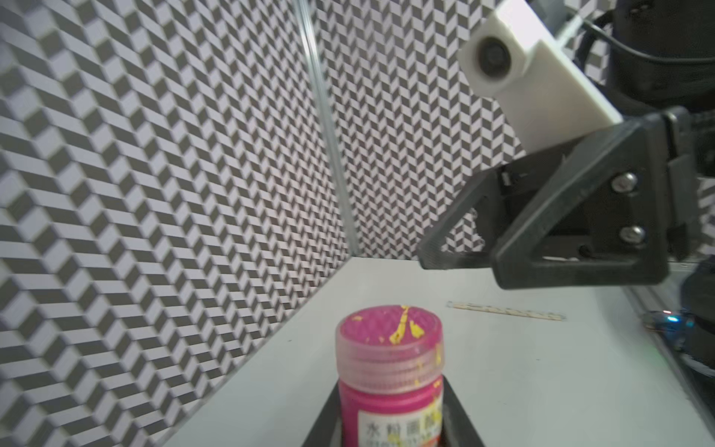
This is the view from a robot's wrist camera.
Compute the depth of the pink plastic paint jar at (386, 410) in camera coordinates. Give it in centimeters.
Approx. 6.7 cm
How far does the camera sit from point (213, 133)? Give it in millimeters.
Approx. 449 mm
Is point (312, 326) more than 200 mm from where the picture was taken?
Yes
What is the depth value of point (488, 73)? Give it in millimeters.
Approx. 141 mm
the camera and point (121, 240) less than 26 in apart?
Yes
